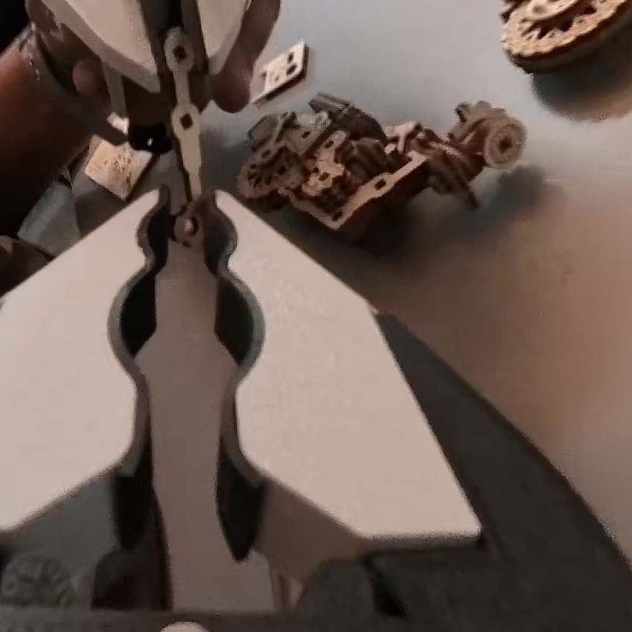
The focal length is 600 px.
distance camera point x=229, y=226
116 millimetres
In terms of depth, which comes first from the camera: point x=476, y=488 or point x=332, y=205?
Point x=476, y=488
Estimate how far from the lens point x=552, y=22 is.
174 millimetres
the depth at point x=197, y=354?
242 millimetres
